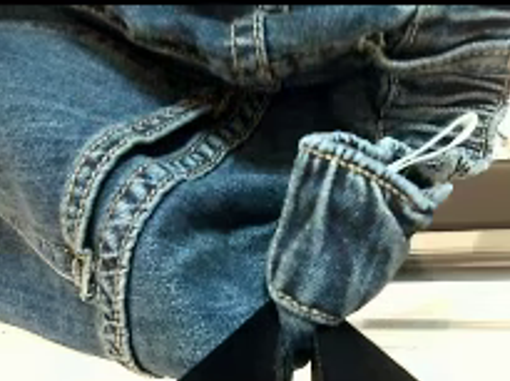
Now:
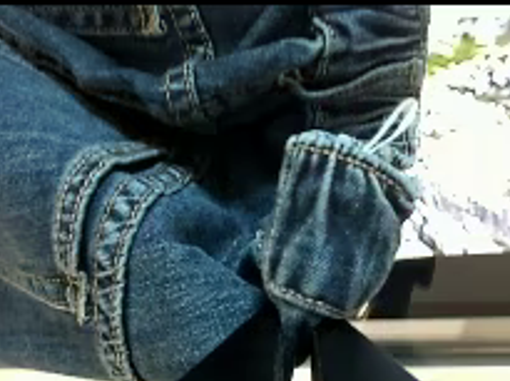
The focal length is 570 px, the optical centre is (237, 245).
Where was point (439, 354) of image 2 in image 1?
[452, 271]
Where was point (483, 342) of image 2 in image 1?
[499, 257]
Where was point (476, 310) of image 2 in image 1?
[494, 224]
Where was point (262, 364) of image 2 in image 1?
on the gripper
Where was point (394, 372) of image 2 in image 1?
on the gripper
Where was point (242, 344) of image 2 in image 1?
on the gripper
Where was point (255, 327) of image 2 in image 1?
on the gripper
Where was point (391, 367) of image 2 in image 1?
on the gripper
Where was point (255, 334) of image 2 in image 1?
on the gripper
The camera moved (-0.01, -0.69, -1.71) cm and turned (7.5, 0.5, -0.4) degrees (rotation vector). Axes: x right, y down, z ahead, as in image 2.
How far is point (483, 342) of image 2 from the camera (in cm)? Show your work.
Match in image 1: (499, 257)
Lens distortion: small
With the camera's turn undone = (499, 257) rotated by (-7.5, -0.5, 0.4) degrees = (496, 334)
Parallax in x = 496 − 483 = 13 px
Pixels from centre = 496 − 237 = 259 px
Depth = (focal length × move right − pixels from centre × move ahead) ÷ parallax = (570 × (-0.01) − 259 × (-1.71)) ÷ 13 = (-5.7 − (-442.89)) ÷ 13 = 437.19 ÷ 13 = 33.6 cm
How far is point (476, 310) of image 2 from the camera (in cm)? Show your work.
Match in image 1: (494, 224)
Lens distortion: small
With the camera's turn undone = (494, 224) rotated by (-7.5, -0.5, 0.4) degrees = (489, 301)
Parallax in x = 489 − 476 = 13 px
Pixels from centre = 489 − 237 = 252 px
Depth = (focal length × move right − pixels from centre × move ahead) ÷ parallax = (570 × (-0.01) − 252 × (-1.71)) ÷ 13 = (-5.7 − (-430.92)) ÷ 13 = 425.22 ÷ 13 = 32.7 cm
